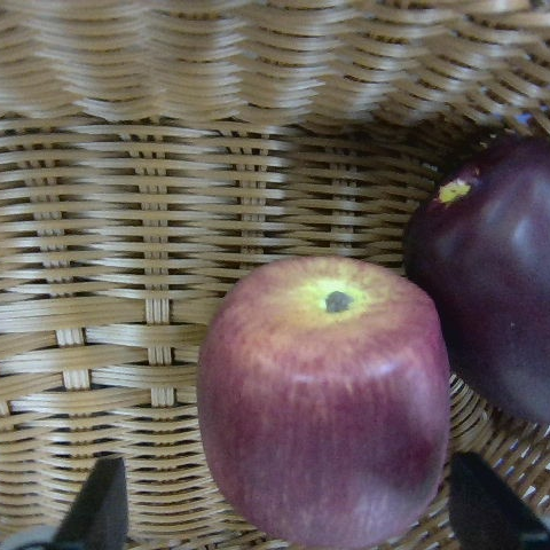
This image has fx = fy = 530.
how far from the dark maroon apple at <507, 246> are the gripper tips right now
9.2 cm.
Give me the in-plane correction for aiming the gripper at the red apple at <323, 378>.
Right: 0.7 cm; up: 3.6 cm.
